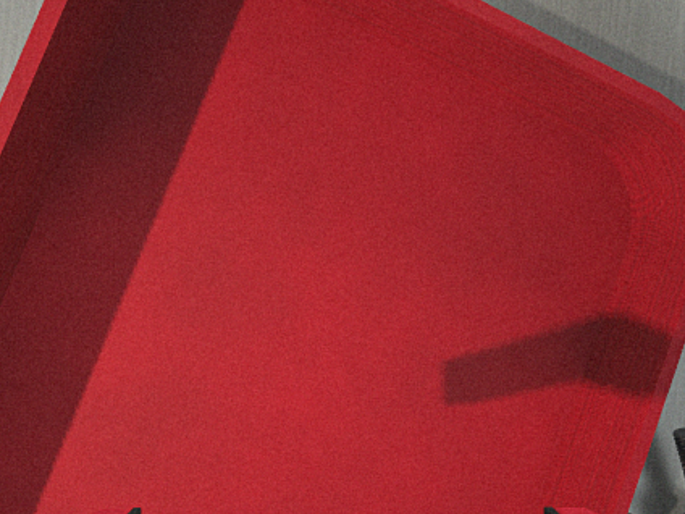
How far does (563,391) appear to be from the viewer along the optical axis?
7.90 inches

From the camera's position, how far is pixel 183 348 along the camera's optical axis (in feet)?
0.58

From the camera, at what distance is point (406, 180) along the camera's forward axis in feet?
0.64

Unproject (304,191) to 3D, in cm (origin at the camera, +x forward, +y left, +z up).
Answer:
(18.7, 1.4, 2.3)

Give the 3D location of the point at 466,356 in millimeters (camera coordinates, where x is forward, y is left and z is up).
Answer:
(194, -47, -38)

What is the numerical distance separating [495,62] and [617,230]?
85 mm

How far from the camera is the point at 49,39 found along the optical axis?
0.459 feet

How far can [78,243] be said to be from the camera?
0.17 m

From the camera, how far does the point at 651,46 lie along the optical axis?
0.22m

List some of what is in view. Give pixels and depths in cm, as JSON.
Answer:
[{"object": "tray", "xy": [283, 311], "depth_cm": 18.3}]

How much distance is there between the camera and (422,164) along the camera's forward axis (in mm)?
195

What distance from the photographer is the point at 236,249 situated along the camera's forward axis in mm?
181
